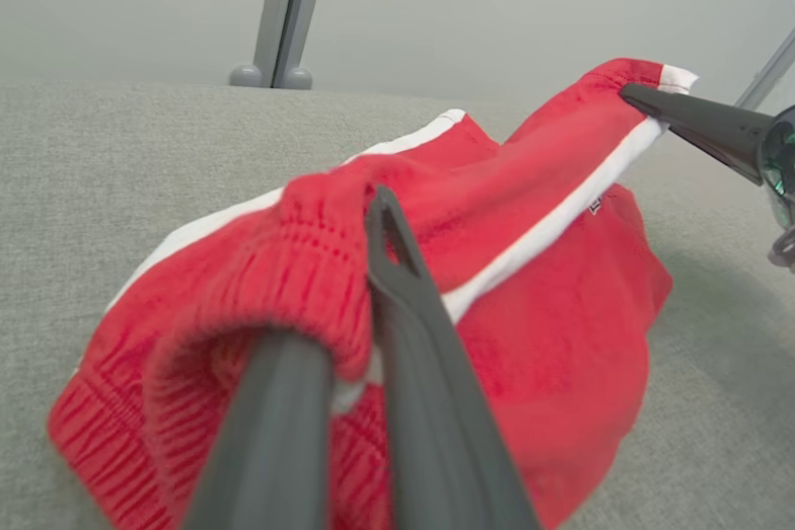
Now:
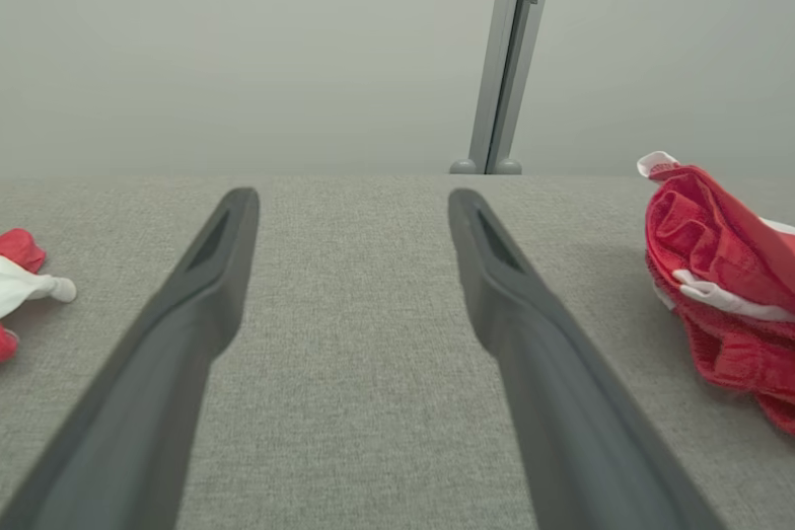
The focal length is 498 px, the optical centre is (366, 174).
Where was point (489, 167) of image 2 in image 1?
[277, 77]
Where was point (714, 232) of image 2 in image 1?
moved
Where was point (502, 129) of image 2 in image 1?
[293, 31]
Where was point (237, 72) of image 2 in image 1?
out of view
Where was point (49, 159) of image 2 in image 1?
out of view
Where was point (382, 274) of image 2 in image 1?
[61, 248]
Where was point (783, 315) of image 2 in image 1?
moved
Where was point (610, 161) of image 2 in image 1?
[404, 77]
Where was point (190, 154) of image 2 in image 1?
out of view
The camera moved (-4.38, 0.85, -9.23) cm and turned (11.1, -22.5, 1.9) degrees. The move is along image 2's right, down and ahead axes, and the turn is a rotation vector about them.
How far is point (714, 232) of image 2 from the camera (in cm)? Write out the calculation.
Same point in image 1: it moved, so can't triangulate
Estimated depth ≈ 22.4 cm
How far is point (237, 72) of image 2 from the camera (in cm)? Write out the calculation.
Same point in image 1: out of view, so can't triangulate
Estimated depth ≈ 65.2 cm
